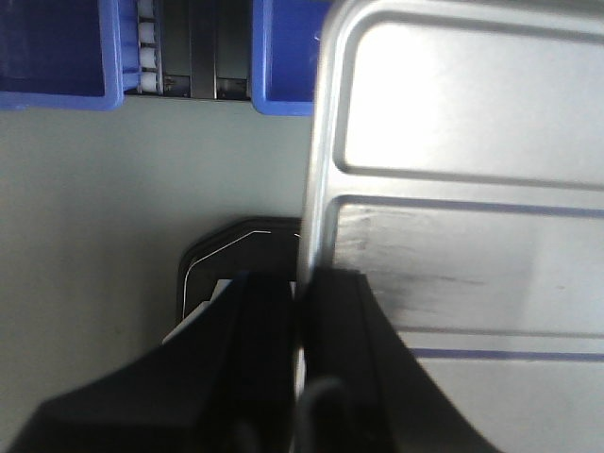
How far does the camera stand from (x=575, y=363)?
0.141 metres

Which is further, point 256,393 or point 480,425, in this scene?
point 480,425

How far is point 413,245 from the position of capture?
125mm

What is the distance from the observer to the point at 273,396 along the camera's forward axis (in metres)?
0.077

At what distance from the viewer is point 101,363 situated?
0.976 m

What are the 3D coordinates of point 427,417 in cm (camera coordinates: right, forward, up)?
(1.9, 6.5, -3.0)

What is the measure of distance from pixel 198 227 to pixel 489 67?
0.845m

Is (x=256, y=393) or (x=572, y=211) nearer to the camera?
(x=256, y=393)

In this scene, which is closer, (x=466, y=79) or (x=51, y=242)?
(x=466, y=79)

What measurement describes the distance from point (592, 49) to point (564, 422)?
118 millimetres

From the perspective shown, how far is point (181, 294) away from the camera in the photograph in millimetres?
925

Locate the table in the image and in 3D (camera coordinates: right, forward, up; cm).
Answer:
(95, 209), at (-38.0, 90.7, -0.8)

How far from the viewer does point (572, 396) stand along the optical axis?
6.00 inches

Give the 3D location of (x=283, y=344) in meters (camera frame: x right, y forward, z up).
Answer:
(-0.001, 0.089, -0.027)

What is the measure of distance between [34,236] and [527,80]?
989 millimetres

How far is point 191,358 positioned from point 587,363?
127mm

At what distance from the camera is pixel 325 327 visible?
0.090 metres

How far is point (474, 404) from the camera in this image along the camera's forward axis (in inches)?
5.76
